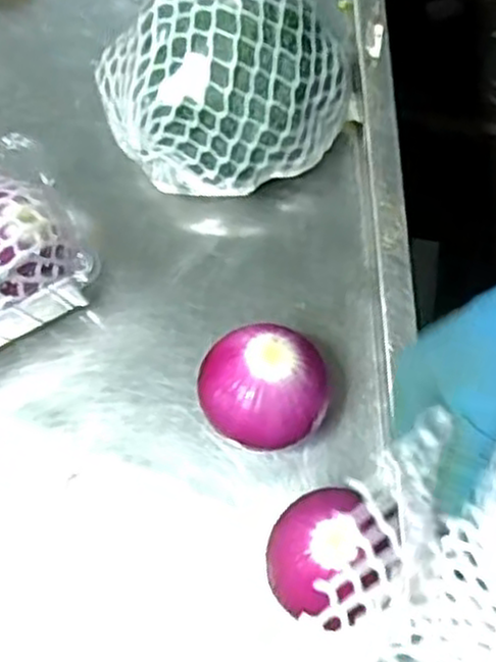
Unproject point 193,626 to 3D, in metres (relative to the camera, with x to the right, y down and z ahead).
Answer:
(-0.037, 0.207, 0.545)

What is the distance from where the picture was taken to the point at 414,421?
1.174 feet

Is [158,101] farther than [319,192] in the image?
No

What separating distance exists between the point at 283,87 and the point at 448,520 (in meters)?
0.260

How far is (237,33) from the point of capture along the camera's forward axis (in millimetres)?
436

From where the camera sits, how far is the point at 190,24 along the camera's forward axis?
1.447 feet

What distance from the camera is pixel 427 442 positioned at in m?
0.356

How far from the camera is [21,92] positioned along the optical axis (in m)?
0.559

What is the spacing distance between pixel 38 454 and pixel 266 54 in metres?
0.296

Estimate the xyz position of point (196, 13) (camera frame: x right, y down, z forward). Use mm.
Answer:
(-28, -178, 441)

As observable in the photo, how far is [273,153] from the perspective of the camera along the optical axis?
472mm

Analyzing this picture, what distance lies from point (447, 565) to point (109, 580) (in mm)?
276

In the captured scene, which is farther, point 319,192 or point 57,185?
point 319,192

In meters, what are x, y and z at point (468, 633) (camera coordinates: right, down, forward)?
(0.094, 0.129, 0.320)

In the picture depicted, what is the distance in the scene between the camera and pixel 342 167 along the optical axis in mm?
523

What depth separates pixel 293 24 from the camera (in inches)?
17.79

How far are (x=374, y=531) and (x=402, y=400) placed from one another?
0.062 meters

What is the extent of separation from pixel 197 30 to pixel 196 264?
0.471 feet

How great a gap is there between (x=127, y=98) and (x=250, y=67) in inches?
3.07

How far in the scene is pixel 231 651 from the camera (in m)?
0.540
